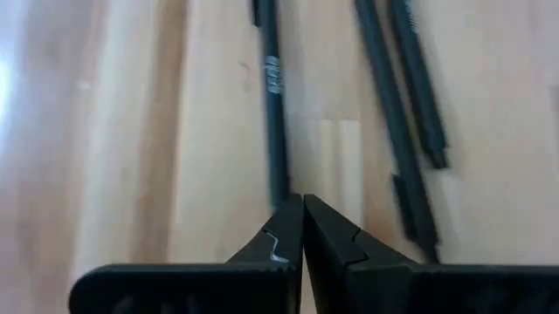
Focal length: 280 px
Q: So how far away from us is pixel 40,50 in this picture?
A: 5.7 inches
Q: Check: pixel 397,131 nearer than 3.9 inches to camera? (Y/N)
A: N
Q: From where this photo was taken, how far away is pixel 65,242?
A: 5.1 inches
